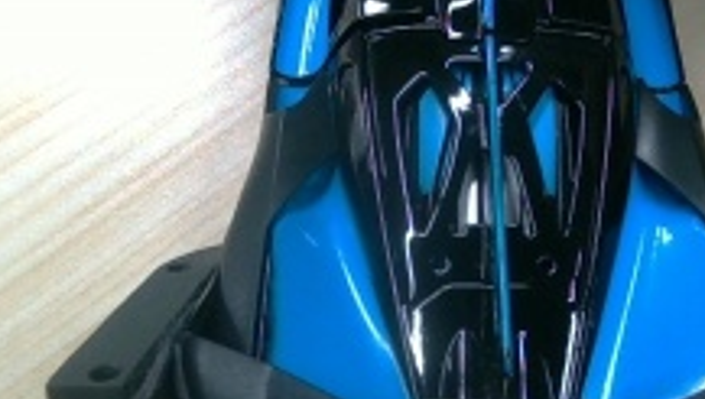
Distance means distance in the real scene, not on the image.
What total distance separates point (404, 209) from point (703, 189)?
3.4 centimetres

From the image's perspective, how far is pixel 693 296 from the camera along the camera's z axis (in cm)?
7.1

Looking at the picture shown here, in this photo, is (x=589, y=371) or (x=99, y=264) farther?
(x=99, y=264)

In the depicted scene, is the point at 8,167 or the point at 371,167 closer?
the point at 371,167

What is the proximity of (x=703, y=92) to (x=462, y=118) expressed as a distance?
75 mm

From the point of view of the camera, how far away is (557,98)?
0.269ft

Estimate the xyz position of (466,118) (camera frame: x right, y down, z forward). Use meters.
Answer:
(0.013, -0.009, 0.081)

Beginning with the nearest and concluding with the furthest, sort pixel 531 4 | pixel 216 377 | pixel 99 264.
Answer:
pixel 216 377
pixel 531 4
pixel 99 264

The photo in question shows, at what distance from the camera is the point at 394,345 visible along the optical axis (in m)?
0.070

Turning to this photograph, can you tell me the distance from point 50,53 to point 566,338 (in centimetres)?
12.1

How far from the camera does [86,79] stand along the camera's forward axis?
0.142 m

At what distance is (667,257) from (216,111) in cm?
8.9

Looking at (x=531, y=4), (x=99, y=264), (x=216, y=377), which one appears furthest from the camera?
(x=99, y=264)

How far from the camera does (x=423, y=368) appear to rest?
6.9cm

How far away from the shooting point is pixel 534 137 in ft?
0.261

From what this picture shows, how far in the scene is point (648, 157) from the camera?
0.081 m

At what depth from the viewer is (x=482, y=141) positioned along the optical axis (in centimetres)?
8.0

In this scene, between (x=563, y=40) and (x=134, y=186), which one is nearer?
(x=563, y=40)

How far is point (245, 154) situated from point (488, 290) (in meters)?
0.069

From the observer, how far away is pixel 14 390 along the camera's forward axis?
0.107 m

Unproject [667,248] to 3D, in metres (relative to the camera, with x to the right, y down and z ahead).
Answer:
(0.035, 0.005, 0.074)

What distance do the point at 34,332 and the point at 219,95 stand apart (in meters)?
0.054

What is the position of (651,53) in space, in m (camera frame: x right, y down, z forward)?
(0.040, -0.019, 0.091)
